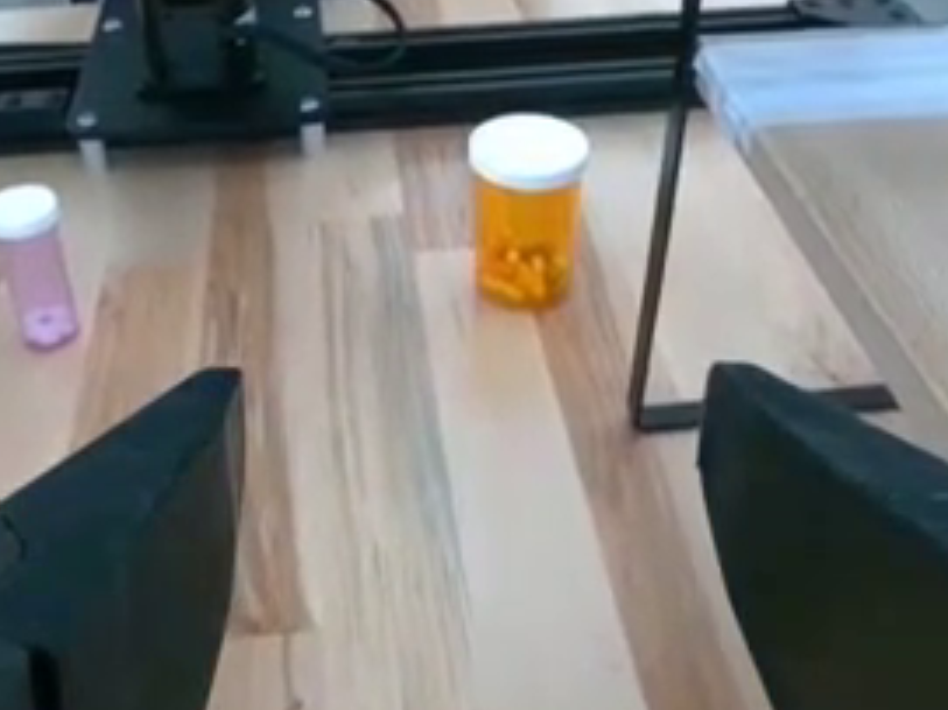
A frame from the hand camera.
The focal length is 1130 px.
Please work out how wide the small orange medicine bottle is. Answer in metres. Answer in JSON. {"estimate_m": 0.039}
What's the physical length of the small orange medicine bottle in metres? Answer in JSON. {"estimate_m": 0.076}
